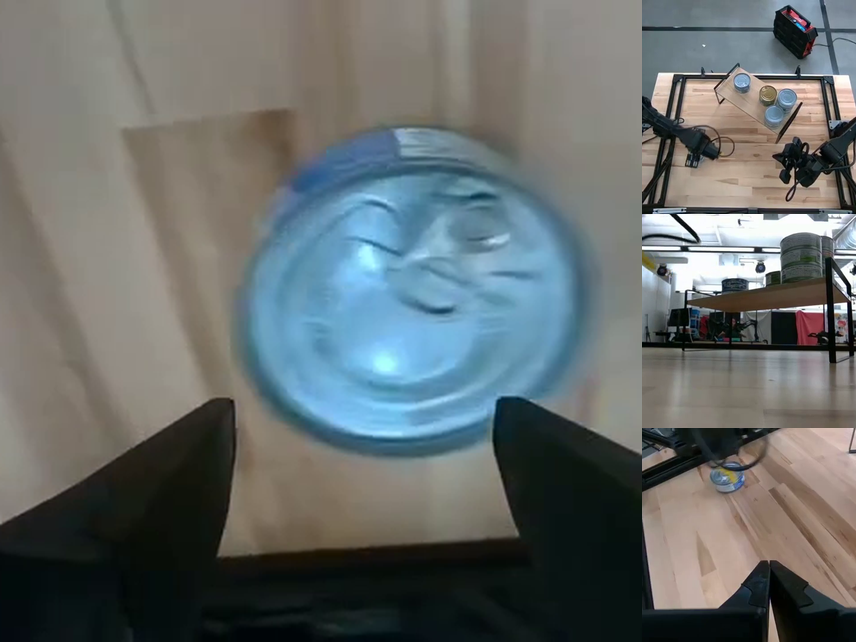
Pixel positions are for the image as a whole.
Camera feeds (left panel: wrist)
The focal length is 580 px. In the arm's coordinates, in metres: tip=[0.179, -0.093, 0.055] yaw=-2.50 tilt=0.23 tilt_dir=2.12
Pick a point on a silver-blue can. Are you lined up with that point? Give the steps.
Silver-blue can: at (409, 284)
Spot straight below the gripper: (362, 286)
Gap right in the picture: about 0.013 m
Gap up in the picture: about 0.000 m
Picture right, in the arm's axes = (cos(yaw), sin(yaw)) = (cos(-2.50), sin(-2.50)) = (-0.801, -0.598)
Picture up, in the arm's axes = (-sin(yaw), cos(yaw)) = (0.598, -0.801)
Move = gap right * picture right + gap up * picture up = 0.013 * (-0.801, -0.598) + 0.000 * (0.598, -0.801) = (-0.010, -0.008) m
New position = tip + move = (0.179, -0.093) + (-0.010, -0.008) = (0.169, -0.101) m
Distance to move = sqrt((-0.010)^2 + (-0.008)^2) = 0.013 m
Lined up (within 0.02 m)? 0.013 < 0.02, so yes
